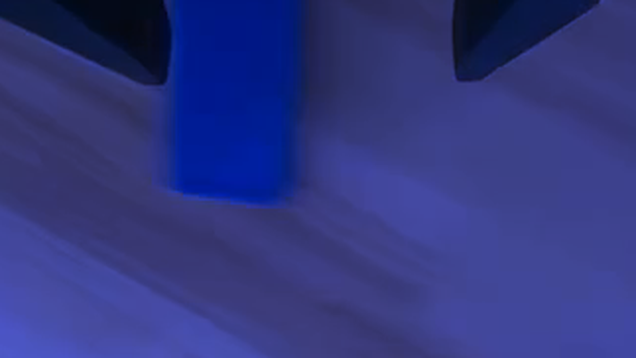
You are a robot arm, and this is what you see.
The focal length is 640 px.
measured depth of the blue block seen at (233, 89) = 18 cm.
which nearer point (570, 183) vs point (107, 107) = Point (570, 183).
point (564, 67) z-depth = 17 cm.
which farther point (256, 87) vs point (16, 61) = Point (16, 61).
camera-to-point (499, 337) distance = 19 cm.
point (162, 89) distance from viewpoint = 20 cm.
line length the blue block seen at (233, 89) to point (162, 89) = 3 cm.
